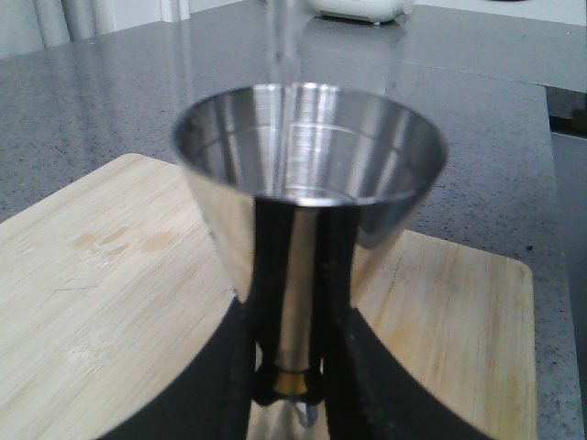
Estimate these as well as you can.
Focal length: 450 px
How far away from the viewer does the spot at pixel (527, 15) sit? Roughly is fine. About 1019 mm.
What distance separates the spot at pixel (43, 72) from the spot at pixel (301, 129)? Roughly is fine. About 527 mm.
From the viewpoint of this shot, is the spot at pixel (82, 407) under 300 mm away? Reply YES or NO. YES.
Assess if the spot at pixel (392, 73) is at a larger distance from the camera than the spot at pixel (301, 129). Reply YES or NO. YES.
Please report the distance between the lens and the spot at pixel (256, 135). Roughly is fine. About 107 mm.
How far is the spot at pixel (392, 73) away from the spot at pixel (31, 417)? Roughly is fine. About 557 mm.
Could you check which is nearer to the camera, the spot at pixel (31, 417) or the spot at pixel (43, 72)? The spot at pixel (31, 417).
